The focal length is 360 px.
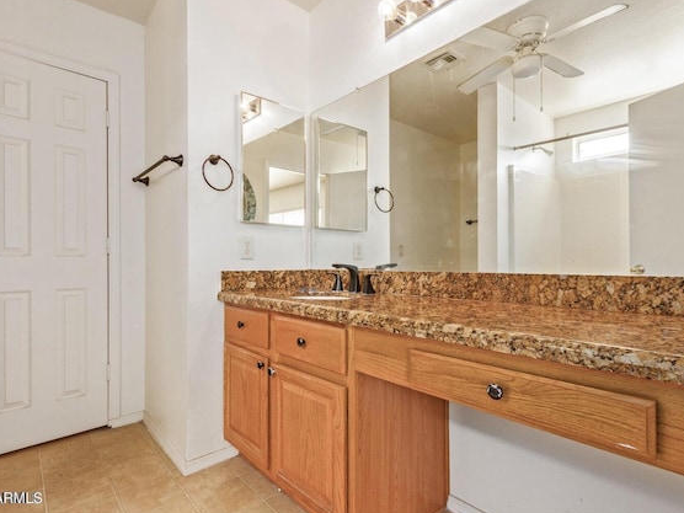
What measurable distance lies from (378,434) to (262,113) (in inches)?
67.4

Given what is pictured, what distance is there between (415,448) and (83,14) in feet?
9.62

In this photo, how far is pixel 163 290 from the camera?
2.04 m

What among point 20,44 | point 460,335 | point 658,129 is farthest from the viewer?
point 20,44

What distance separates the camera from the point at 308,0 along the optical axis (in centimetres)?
216

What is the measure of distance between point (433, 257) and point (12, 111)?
233cm

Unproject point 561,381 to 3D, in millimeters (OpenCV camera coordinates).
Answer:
(425, 243, 689)

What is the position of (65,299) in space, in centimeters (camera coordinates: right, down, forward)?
(-160, 25, 212)

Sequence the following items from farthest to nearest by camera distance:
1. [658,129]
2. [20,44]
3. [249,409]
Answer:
[20,44] > [249,409] > [658,129]

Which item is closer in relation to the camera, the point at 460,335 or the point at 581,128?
the point at 460,335

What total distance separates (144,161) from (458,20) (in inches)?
79.0

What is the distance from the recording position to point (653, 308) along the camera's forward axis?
98 centimetres

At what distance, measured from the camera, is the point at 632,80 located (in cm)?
102

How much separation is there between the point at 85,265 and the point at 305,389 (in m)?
1.72

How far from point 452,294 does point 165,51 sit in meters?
2.03

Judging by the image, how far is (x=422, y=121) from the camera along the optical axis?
1644 millimetres

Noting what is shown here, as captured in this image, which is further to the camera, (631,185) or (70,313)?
(70,313)

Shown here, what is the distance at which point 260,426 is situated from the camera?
5.01 ft

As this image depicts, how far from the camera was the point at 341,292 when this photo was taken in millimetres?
1858

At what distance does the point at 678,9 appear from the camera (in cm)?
97

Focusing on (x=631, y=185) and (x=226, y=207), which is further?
(x=226, y=207)

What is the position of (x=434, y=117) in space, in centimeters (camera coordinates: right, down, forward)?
(41, -62, 160)

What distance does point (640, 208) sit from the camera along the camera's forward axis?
0.99m
